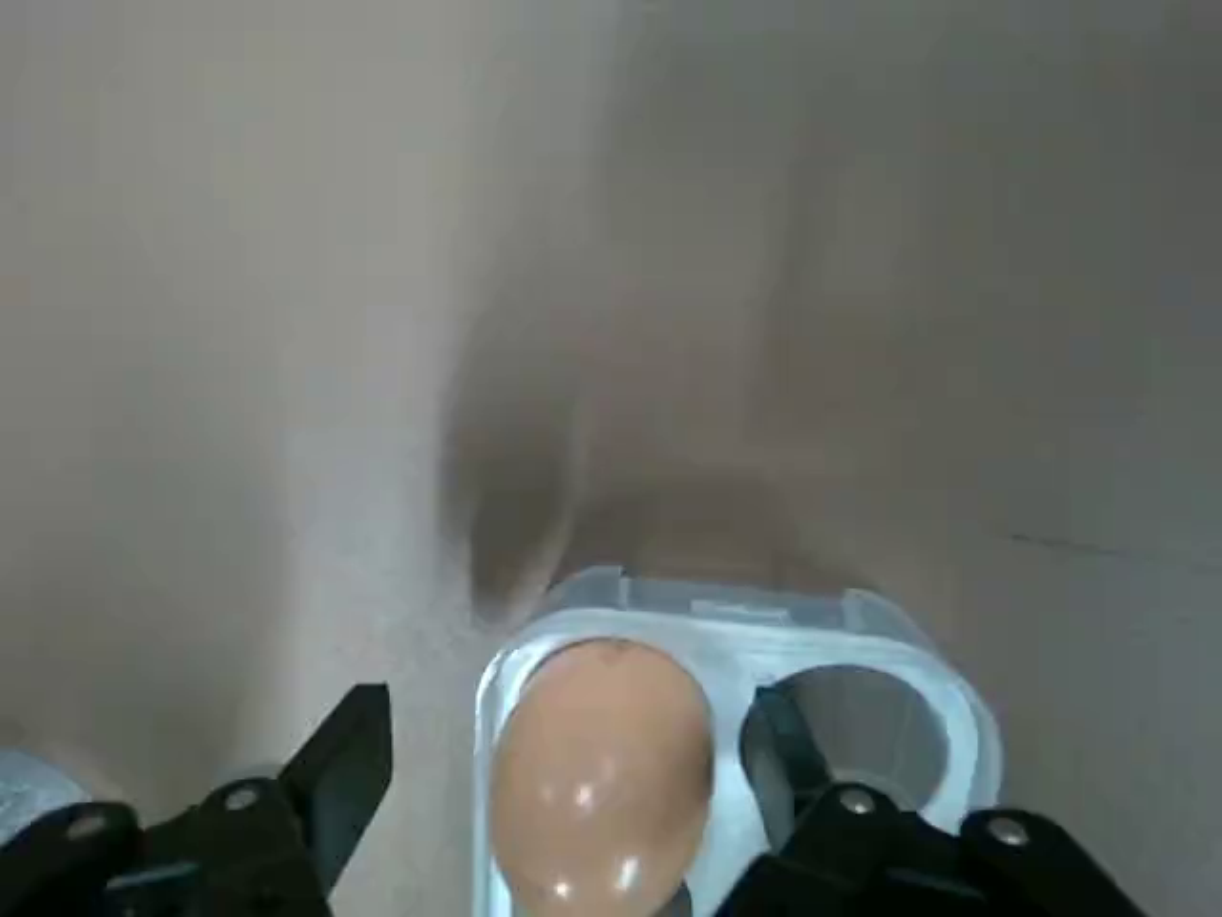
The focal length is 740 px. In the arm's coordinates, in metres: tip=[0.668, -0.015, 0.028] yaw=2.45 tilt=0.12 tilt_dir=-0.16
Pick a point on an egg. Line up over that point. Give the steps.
Egg: at (594, 784)
Spot straight below the gripper: (575, 709)
Offset right in the picture ≈ 0.009 m
Offset up in the picture ≈ 0.003 m
Picture right, in the arm's axes = (cos(yaw), sin(yaw)) = (cos(2.45), sin(2.45)) = (-0.770, 0.638)
Picture up, in the arm's axes = (-sin(yaw), cos(yaw)) = (-0.638, -0.770)
Move = offset right * picture right + offset up * picture up = 0.009 * (-0.770, 0.638) + 0.003 * (-0.638, -0.770) = (-0.009, 0.003) m
Goal = tip + move = (0.668, -0.015) + (-0.009, 0.003) = (0.659, -0.012) m
Length of the move = sqrt((-0.009)^2 + 0.003^2) = 0.009 m
Lined up already (within 0.02 m)? 0.009 < 0.02, so yes
